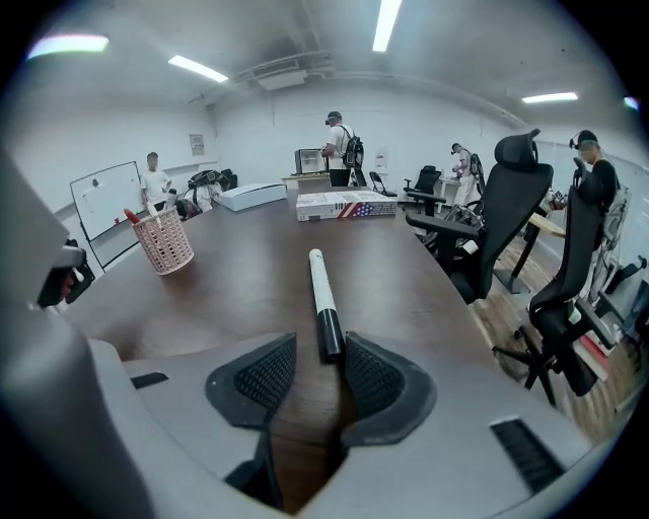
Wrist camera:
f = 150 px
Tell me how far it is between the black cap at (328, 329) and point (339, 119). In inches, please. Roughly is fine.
106 inches
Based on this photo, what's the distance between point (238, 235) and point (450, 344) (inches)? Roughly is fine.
15 inches
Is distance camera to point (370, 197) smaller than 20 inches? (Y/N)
Y
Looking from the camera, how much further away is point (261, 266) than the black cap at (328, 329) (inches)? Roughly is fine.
4 inches
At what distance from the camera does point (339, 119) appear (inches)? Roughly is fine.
71 inches
